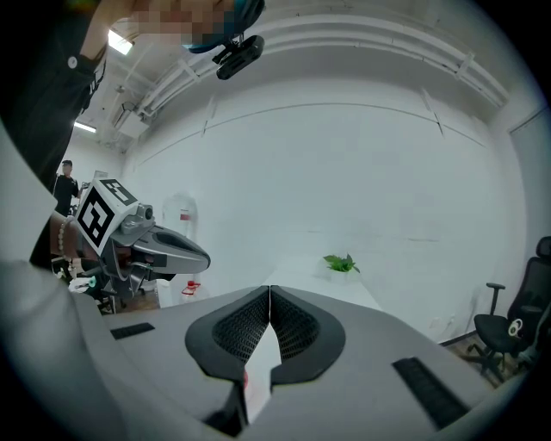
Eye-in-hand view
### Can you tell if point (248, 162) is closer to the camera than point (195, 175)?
Yes

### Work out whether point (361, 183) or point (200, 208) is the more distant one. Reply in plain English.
Point (200, 208) is the more distant one.

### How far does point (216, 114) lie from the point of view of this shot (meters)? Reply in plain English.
Looks like 1.211 meters.

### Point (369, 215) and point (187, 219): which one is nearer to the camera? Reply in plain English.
That's point (369, 215).

